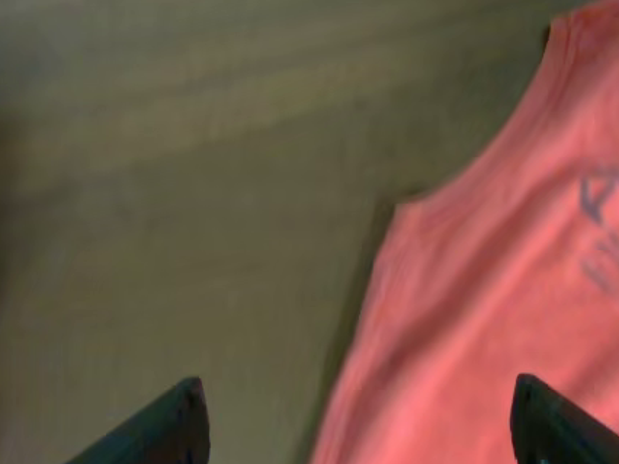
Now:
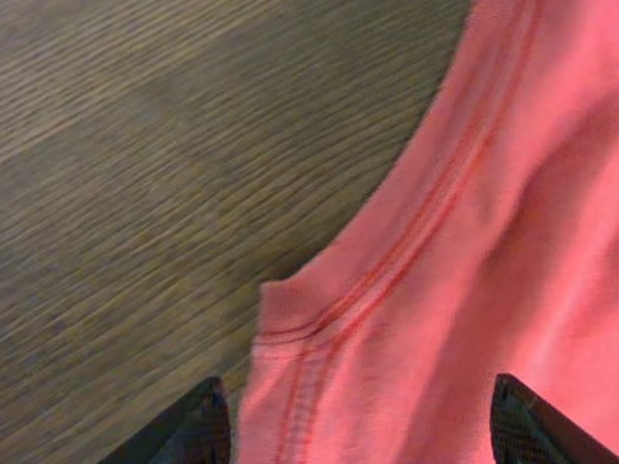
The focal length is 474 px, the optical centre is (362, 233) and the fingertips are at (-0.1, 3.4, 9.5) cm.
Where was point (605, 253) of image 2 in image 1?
[558, 233]
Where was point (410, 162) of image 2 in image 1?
[478, 167]
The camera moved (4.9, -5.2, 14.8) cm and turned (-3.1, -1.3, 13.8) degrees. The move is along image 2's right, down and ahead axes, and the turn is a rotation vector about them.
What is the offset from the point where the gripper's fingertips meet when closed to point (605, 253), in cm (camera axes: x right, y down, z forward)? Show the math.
Same point in image 1: (558, 233)
Lens distortion: small
Corrected for the turn = (558, 233) rotated by (3.1, 1.3, -13.8) degrees = (563, 159)
Disparity in y = 159 − 253 = -94 px
Pixels from centre = 159 − 233 = -74 px
Depth = (focal length × move down − pixels from centre × move ahead) / disparity = (474 × (-5.2) − (-74) × 14.8) / (-94) = (-2464.8 − (-1095.2)) / (-94) = -1369.6 / (-94) = 14.6 cm
Right of the camera = (x − centre x) × depth / focal length = (605 − 362) × 14.6 / 474 = 7.5 cm
Down from the camera = (y − centre y) × depth / focal length = (253 − 233) × 14.6 / 474 = 0.6 cm
From the fingertips = (right, down, depth) − fingertips = (7.5, 0.6, 14.6) − (-0.1, 3.4, 9.5) = (7.6, -2.8, 5.1) cm
Between the fingers? no
